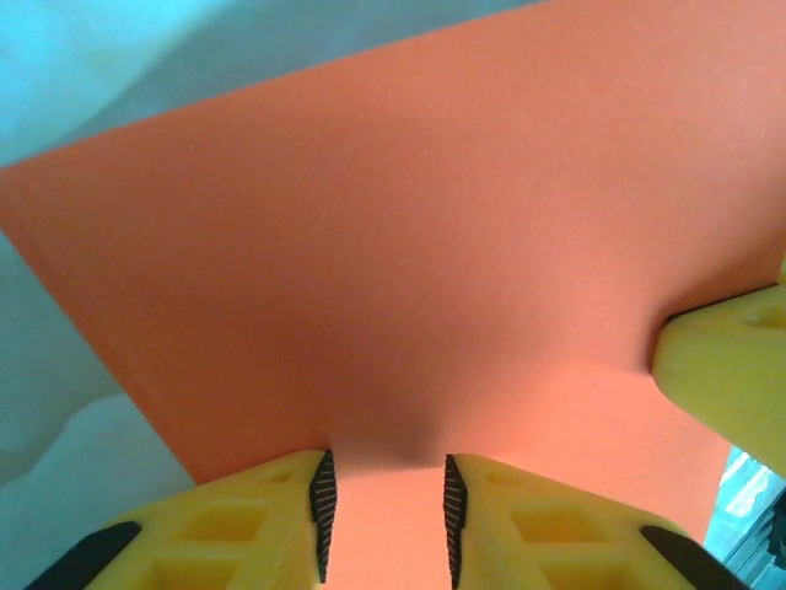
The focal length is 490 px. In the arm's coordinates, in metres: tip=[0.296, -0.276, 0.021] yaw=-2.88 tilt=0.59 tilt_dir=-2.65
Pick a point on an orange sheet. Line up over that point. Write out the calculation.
Orange sheet: pixel (405, 252)
Spot straight below the gripper: (385, 472)
Error right in the picture: about 0.001 m
Error up in the picture: about 0.044 m
Picture right, in the arm's axes = (cos(yaw), sin(yaw)) = (cos(-2.88), sin(-2.88)) = (-0.966, -0.259)
Picture up, in the arm's axes = (-sin(yaw), cos(yaw)) = (0.259, -0.966)
Move = error right * picture right + error up * picture up = 0.001 * (-0.966, -0.259) + 0.044 * (0.259, -0.966) = (0.010, -0.043) m
Target = tip + move = (0.296, -0.276) + (0.010, -0.043) = (0.306, -0.319) m
Length of the move = sqrt(0.010^2 + (-0.043)^2) = 0.044 m
Lined up before the move (within 0.02 m)? 0.044 >= 0.02, so no
